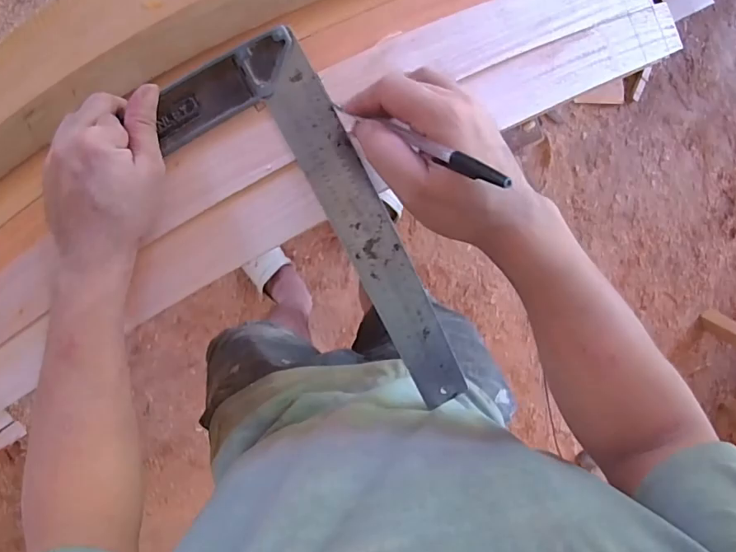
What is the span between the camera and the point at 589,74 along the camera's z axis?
1.295 ft

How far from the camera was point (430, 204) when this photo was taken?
30.1cm

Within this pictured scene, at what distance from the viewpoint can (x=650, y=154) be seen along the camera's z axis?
4.538ft

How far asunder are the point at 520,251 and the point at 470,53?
0.171 m

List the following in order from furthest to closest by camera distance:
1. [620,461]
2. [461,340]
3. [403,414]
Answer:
[461,340] > [403,414] > [620,461]

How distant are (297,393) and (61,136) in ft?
1.127

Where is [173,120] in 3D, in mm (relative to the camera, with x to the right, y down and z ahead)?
(-141, -116, 340)

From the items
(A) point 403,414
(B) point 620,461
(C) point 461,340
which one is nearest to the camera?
(B) point 620,461

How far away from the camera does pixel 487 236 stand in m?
0.314

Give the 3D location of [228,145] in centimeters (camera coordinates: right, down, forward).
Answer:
(-10.1, -9.6, 35.5)

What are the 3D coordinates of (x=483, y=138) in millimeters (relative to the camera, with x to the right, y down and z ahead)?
(70, -83, 292)

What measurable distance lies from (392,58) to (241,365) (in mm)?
424

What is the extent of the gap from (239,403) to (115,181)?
31.0cm

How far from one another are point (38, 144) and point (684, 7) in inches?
67.45

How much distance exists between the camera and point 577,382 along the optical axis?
1.109ft

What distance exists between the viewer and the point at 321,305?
1.346 meters

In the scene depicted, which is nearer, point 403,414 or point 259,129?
point 259,129

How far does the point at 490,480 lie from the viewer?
313 mm

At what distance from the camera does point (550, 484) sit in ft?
0.976

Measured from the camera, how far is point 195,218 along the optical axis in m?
0.367

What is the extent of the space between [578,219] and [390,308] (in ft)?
3.884

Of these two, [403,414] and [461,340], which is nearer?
[403,414]
